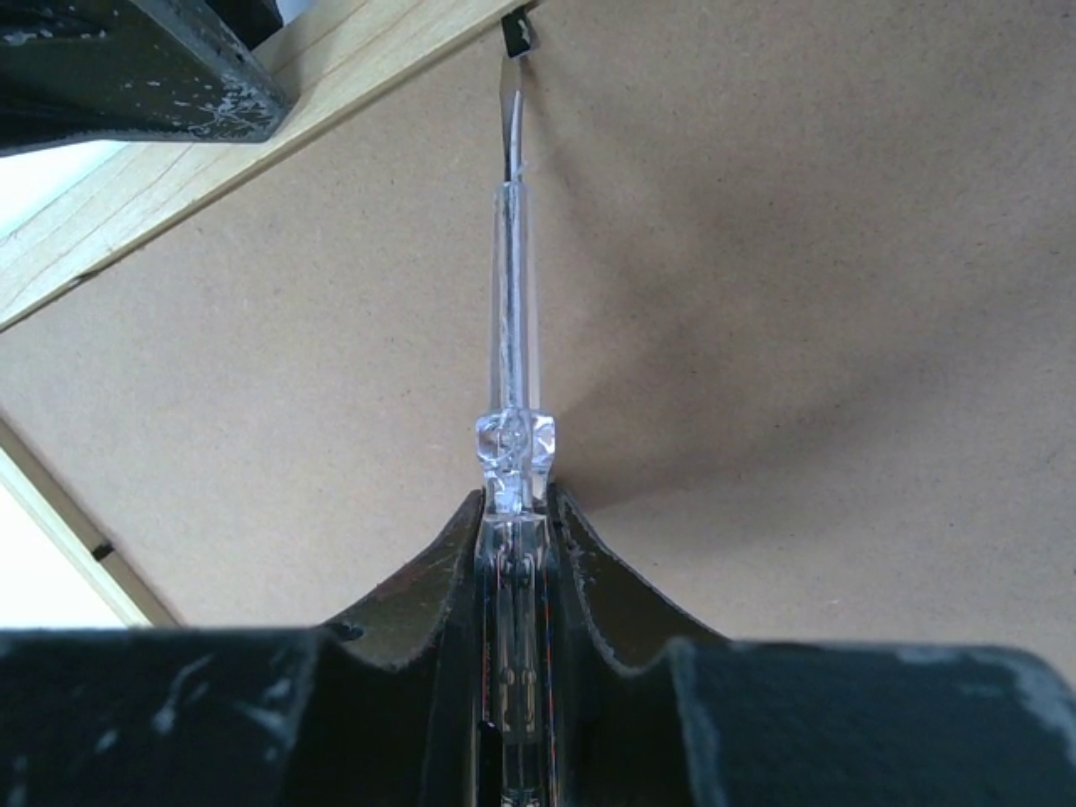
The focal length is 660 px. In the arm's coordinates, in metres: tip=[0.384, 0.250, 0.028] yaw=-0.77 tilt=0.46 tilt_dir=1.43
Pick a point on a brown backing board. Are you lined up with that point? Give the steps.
Brown backing board: pixel (804, 234)
Going straight down, the gripper lands at: (526, 488)
Offset right in the image ≈ 0.049 m
Offset up in the image ≈ 0.063 m
Image right, in the arm's axes = (cos(yaw), sin(yaw)) = (cos(-0.77), sin(-0.77)) = (0.718, -0.696)
Image up, in the arm's axes = (-sin(yaw), cos(yaw)) = (0.696, 0.718)
Move = offset right × image right + offset up × image up = 0.049 × (0.718, -0.696) + 0.063 × (0.696, 0.718) = (0.079, 0.011) m
Target = tip + move = (0.384, 0.250) + (0.079, 0.011) = (0.463, 0.261) m
Length of the move = √(0.079² + 0.011²) = 0.080 m
Lined up (within 0.02 m)? 0.080 ≥ 0.02, so no
